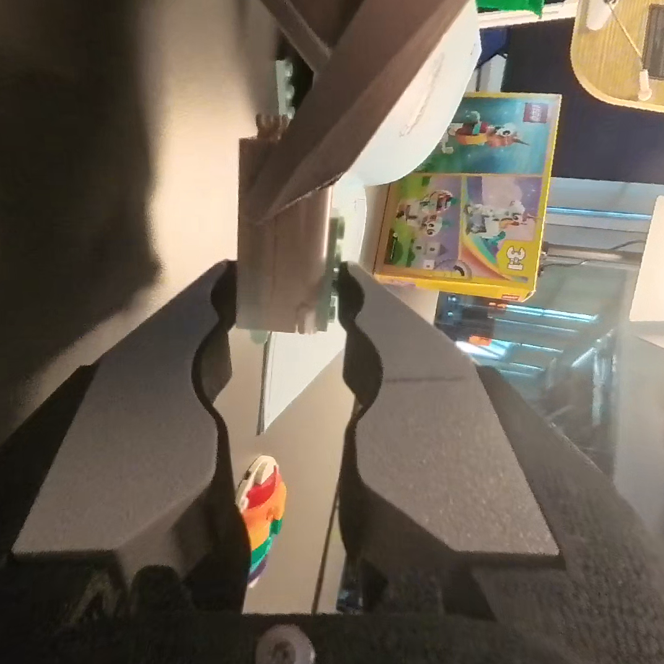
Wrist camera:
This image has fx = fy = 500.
The camera sees pixel (609,460) at a depth of 484 centimeters.
The distance from the camera to the yellow box at (467,192) is 47 centimeters.
A string stretched from the assembly at (284,263) to the yellow box at (467,192) would measure 39 centimeters.
From the viewpoint of this photo, the assembly at (284,263) is 12 centimeters away.
The distance separating pixel (33,446) and pixel (234,20) is roughly 14 centimeters.
